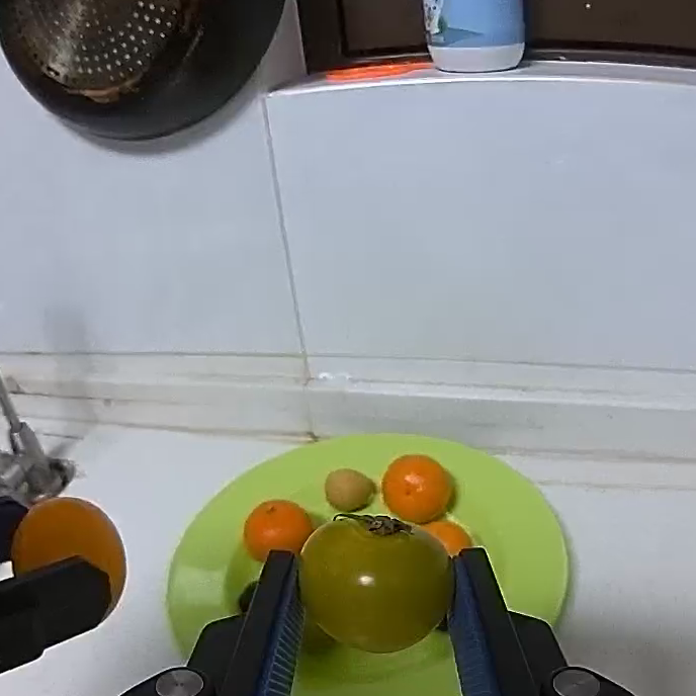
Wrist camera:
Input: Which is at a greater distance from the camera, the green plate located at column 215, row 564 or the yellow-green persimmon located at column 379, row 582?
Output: The green plate.
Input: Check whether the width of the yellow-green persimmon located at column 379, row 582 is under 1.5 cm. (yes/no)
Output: No.
